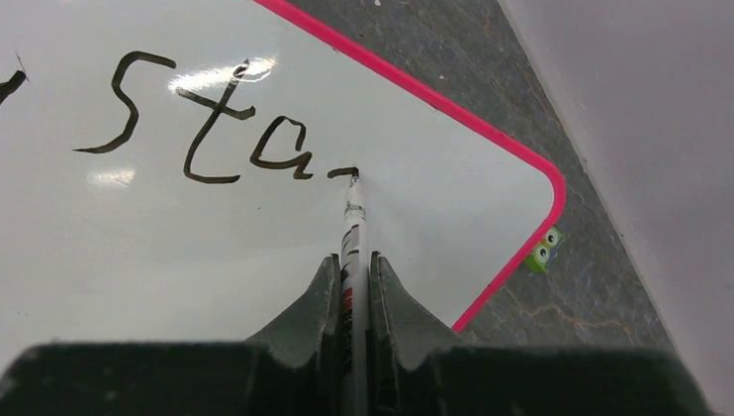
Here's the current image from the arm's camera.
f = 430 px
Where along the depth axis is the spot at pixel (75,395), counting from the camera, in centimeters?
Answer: about 3.1 centimeters
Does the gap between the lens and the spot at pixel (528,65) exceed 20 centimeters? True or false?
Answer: true
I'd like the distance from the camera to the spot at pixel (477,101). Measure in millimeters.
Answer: about 462 millimeters
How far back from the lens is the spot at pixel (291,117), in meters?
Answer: about 0.175 meters
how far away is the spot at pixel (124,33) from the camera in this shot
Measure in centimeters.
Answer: about 15.6 centimeters
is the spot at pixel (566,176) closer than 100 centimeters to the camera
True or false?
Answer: true
